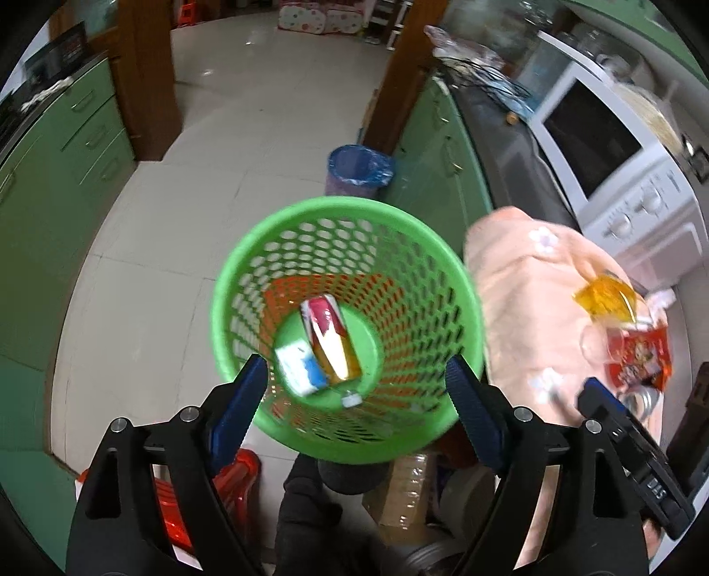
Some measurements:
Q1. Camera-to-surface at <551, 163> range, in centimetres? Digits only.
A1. 43

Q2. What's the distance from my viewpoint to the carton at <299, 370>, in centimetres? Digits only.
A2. 33

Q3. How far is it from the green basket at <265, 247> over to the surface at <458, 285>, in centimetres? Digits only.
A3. 21

